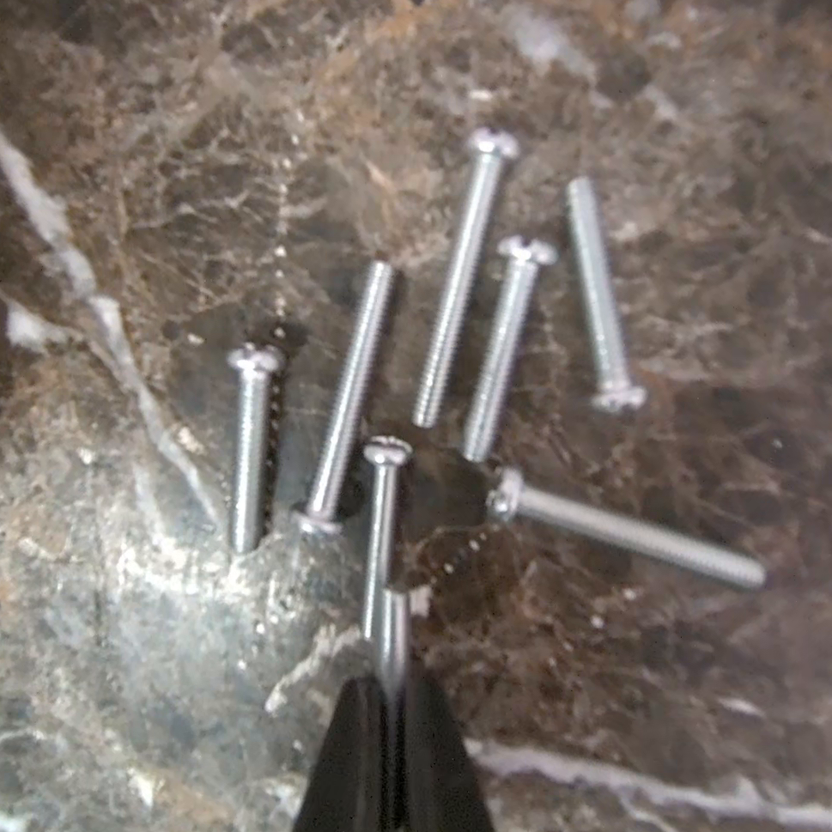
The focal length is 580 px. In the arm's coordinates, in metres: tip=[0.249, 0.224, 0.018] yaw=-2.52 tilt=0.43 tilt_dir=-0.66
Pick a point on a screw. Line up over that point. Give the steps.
Screw: pixel (381, 527)
Spot straight below the gripper: (385, 713)
Offset right in the picture ≈ -0.001 m
Offset up in the picture ≈ 0.028 m
Picture right, in the arm's axes = (cos(yaw), sin(yaw)) = (cos(-2.52), sin(-2.52)) = (-0.813, -0.582)
Picture up, in the arm's axes = (-sin(yaw), cos(yaw)) = (0.582, -0.813)
Move = offset right * picture right + offset up * picture up = -0.001 * (-0.813, -0.582) + 0.028 * (0.582, -0.813) = (0.017, -0.022) m
Goal = tip + move = (0.249, 0.224) + (0.017, -0.022) = (0.266, 0.202) m
Distance to move = sqrt(0.017^2 + (-0.022)^2) = 0.028 m
Lined up to begin with (within 0.02 m)? 0.028 >= 0.02, so no
